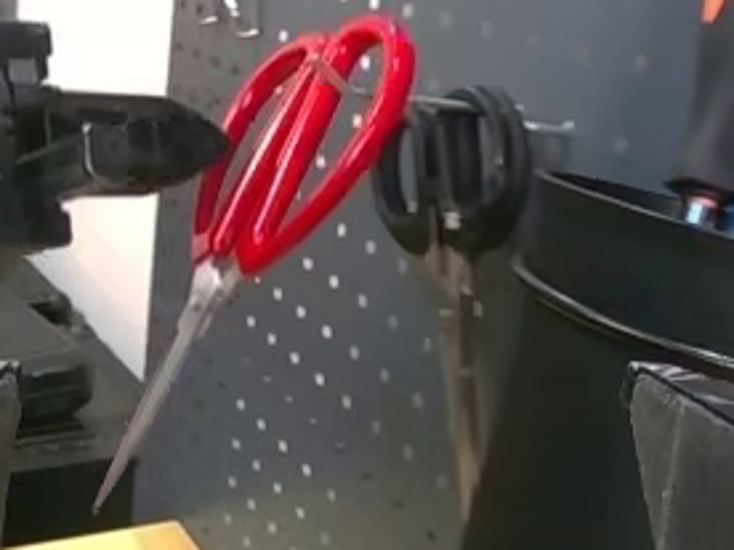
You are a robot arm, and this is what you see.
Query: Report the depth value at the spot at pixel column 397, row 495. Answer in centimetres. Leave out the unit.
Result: 44.3
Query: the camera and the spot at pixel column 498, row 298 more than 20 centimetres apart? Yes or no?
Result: Yes.
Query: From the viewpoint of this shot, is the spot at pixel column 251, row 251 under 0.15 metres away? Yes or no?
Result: No.
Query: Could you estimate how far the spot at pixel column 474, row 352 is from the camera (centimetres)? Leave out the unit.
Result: 36.6
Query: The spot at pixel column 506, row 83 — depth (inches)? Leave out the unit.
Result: 14.9
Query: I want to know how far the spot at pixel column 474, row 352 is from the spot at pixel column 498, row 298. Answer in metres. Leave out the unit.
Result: 0.020
